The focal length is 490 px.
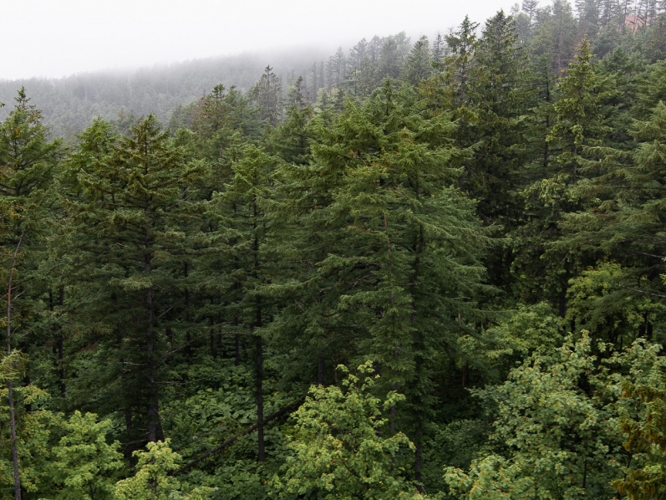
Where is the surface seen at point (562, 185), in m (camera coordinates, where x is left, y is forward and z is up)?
(-8.85, 20.17, 2.55)

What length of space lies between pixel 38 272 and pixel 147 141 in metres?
5.68

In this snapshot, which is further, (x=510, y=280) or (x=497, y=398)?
(x=510, y=280)

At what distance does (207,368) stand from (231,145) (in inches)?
461

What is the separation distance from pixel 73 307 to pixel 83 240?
227 cm

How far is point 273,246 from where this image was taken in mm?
15895

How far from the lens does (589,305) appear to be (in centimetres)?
1690

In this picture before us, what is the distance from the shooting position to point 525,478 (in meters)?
9.64

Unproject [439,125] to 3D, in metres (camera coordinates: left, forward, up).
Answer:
(-3.35, 16.12, 3.99)

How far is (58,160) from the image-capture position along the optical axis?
20880 mm

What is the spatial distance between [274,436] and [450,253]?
1033 centimetres

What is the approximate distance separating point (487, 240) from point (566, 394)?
478 centimetres

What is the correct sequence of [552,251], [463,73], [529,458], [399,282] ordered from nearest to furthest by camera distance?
[529,458], [399,282], [552,251], [463,73]

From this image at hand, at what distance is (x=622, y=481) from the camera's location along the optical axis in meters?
7.38

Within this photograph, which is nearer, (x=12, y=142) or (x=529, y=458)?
(x=529, y=458)

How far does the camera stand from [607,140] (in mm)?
23138

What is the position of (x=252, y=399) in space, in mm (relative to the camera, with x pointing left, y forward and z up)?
(3713, 22146, -6757)

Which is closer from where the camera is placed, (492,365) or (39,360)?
(492,365)

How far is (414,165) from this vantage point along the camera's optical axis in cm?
1329

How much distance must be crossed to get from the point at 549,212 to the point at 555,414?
12.7 meters

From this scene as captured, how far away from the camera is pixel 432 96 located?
82.9 feet

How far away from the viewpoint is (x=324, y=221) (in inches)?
580

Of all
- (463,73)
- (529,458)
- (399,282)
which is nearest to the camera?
(529,458)
